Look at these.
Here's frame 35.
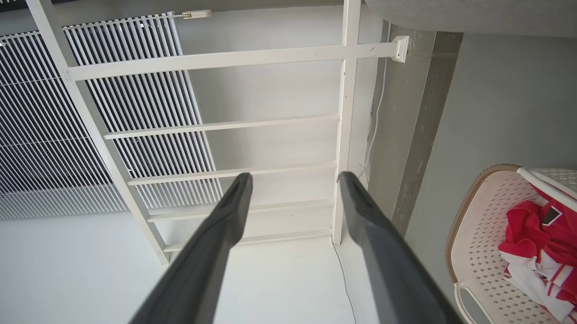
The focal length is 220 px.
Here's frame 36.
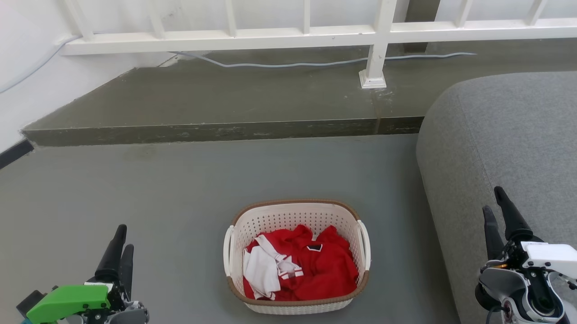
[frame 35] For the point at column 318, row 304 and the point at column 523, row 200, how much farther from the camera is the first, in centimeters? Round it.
~66 centimetres.
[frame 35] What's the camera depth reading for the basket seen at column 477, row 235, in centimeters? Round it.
~42 centimetres.
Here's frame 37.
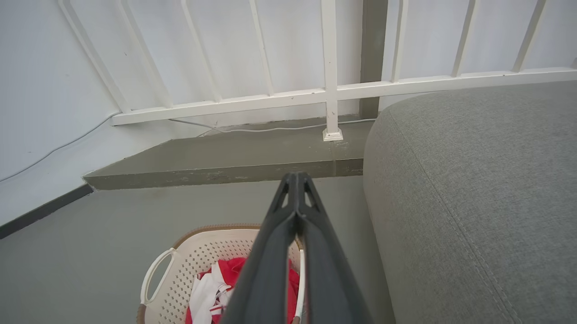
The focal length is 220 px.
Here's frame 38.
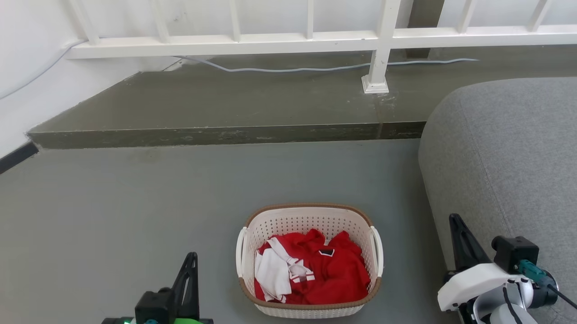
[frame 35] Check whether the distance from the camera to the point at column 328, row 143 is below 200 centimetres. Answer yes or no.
Yes.
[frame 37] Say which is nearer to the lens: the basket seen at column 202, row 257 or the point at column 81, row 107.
The basket seen at column 202, row 257.
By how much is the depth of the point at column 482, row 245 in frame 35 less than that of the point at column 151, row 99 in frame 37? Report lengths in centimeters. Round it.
49 centimetres.
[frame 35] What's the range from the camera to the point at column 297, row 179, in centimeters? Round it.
~117 centimetres.
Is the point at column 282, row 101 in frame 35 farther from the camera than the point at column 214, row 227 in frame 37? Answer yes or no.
Yes.
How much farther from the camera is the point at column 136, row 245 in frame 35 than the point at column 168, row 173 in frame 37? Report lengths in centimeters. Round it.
30 centimetres.
